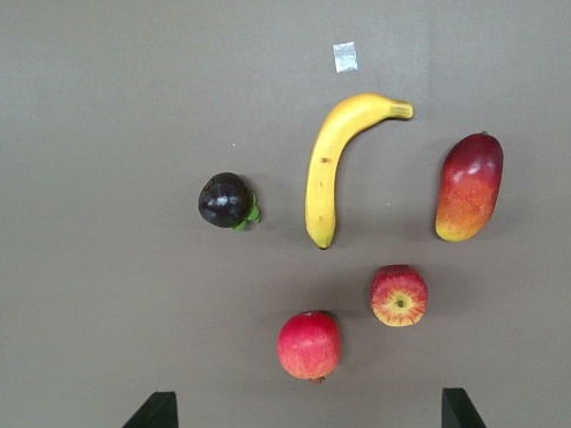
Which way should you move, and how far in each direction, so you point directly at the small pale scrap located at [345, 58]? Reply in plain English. The gripper is lined up with the small pale scrap located at [345, 58] once it moves 14 millimetres to the right and 223 millimetres up.
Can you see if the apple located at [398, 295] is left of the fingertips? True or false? False
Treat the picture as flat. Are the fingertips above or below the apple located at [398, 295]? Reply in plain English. The fingertips appear below the apple located at [398, 295] in the picture.
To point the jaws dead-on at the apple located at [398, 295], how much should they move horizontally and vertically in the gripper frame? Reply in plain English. The in-plane displacement from the gripper axis to the apple located at [398, 295] amounts to 72 millimetres to the right and 38 millimetres down.
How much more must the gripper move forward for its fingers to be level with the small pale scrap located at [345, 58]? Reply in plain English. The small pale scrap located at [345, 58] lies ahead of the gripper tips, along the gripper axis, by 354 millimetres.
